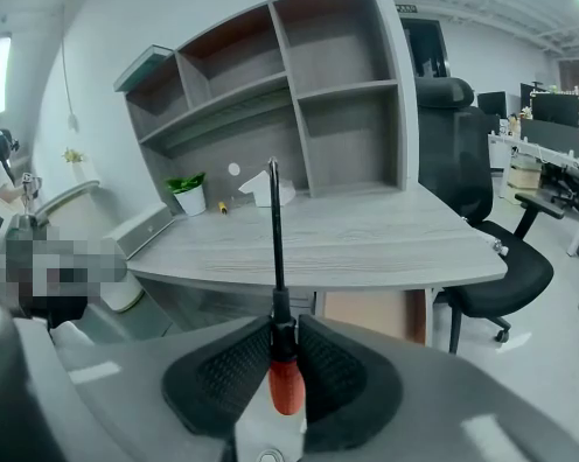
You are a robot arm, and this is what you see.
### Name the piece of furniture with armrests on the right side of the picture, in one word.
Chair

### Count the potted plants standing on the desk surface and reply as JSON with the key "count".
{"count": 1}

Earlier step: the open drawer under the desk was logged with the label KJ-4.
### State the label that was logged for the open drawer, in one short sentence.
The open drawer was logged with the label KJ-4.

### how far between the red-handled screwdriver located at 284,386 and the spot at pixel 248,187
[mm]
~477 mm.

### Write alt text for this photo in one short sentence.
A gripper holds a tool upright in front of a grey desk with shelves in an office.

